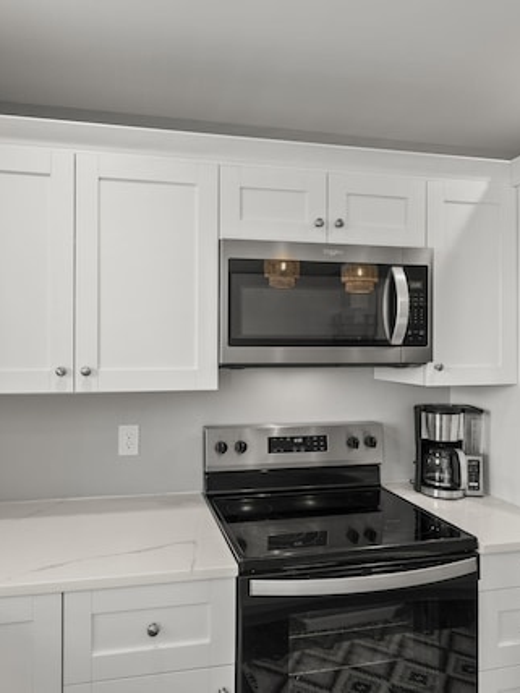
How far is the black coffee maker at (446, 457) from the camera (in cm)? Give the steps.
Edge pixels: (450, 404), (450, 499)
Physical span ≈ 37.8 cm
Span in the image = 499 - 404 = 95 px
Focal length ≈ 550 px
Distance = focal length × physical span / span in the image = 550 × 37.8 / 95 = 218.8 cm
